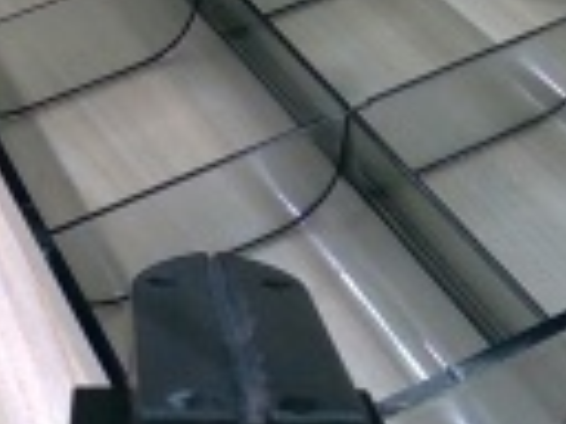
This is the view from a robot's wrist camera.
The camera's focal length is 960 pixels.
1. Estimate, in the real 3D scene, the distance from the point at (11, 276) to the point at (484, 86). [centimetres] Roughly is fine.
11 cm
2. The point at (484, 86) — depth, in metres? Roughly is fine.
0.21 m
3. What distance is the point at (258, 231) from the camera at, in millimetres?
188 mm
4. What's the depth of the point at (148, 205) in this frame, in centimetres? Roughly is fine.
19 cm
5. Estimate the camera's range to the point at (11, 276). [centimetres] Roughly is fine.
18 cm
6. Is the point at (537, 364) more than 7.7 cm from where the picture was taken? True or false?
true
